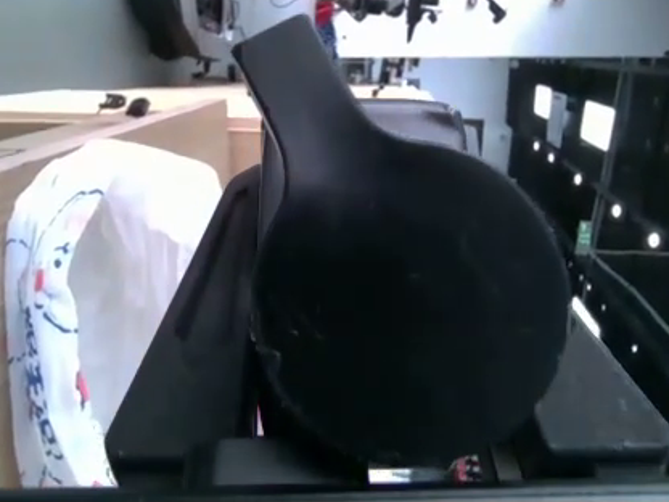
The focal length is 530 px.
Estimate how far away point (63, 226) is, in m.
0.322
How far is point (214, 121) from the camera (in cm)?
71.2
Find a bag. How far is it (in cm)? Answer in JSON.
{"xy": [114, 208], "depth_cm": 42.3}
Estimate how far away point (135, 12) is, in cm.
181.7
